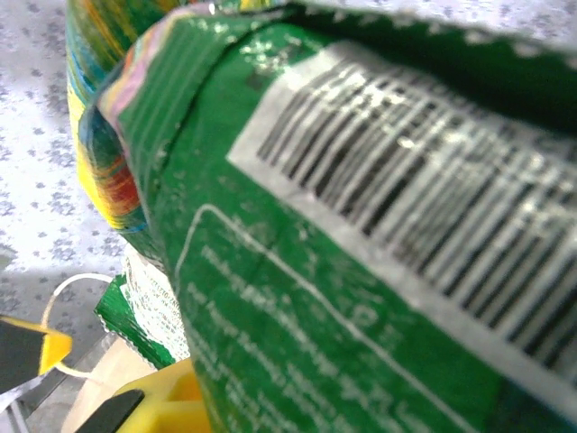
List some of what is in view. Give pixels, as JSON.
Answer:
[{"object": "bright green packet", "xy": [361, 271]}]

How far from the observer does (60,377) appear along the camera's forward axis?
2.209 ft

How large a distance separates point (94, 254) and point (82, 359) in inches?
8.17

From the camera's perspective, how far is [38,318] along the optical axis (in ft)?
2.088

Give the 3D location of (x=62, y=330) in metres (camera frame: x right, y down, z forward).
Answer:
(-0.442, 0.221, 0.679)

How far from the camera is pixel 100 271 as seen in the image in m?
0.696

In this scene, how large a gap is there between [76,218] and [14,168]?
0.414ft

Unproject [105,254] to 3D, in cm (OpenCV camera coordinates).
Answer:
(-36.4, 7.5, 69.3)

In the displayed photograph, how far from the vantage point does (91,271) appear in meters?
0.679

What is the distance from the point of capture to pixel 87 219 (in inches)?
25.39

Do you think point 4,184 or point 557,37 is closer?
point 557,37

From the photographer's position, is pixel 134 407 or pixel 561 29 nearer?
pixel 134 407

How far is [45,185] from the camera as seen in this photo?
1.896ft

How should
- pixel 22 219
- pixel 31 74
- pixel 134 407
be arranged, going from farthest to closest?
1. pixel 22 219
2. pixel 31 74
3. pixel 134 407

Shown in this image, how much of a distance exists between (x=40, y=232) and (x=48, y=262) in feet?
0.200

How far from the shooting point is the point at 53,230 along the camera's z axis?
609mm

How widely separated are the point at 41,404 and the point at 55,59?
593mm

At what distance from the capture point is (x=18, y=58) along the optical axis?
503 mm
